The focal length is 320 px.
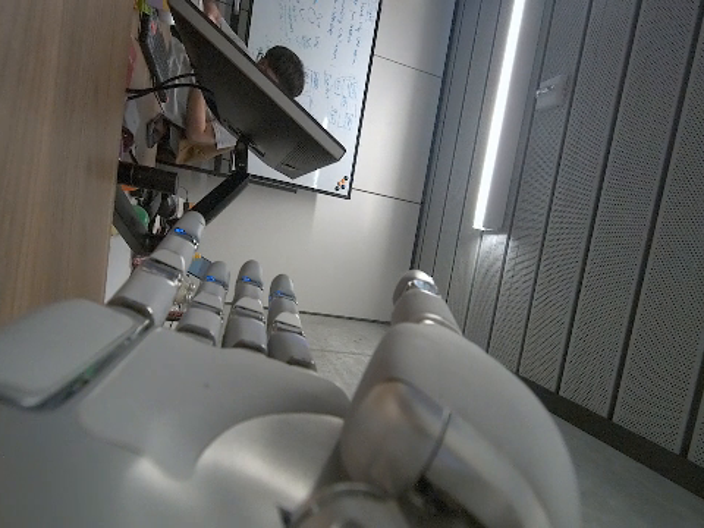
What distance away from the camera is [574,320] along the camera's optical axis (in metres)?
1.45

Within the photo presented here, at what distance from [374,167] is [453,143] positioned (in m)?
0.55

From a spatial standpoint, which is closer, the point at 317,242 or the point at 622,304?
the point at 622,304

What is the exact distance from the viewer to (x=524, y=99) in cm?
183.8

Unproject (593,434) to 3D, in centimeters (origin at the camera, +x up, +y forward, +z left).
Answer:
(-59.6, 132.5, -89.4)

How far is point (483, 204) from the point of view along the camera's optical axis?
1857 millimetres

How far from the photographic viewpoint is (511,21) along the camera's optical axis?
1.84m

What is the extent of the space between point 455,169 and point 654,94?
1.04 m

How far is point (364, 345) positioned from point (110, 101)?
5.392 feet

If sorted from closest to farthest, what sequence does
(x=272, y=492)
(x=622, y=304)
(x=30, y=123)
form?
(x=272, y=492) → (x=30, y=123) → (x=622, y=304)

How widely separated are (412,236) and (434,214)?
0.773 ft

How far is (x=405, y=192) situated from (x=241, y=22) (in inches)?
57.72

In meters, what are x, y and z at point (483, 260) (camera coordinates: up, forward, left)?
(0.017, 1.944, -0.728)

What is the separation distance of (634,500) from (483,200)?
4.196 feet

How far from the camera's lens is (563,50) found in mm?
1670

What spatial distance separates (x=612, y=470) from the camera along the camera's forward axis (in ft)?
3.62

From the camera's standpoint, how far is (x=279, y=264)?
223.7cm

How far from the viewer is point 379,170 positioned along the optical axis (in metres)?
2.43

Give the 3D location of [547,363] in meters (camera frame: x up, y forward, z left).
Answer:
(-0.402, 1.523, -0.842)

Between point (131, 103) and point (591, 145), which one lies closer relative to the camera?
point (131, 103)

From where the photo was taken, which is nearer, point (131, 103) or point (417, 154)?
point (131, 103)

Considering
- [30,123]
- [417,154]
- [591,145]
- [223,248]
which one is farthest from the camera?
[417,154]

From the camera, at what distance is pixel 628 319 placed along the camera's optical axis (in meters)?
1.28
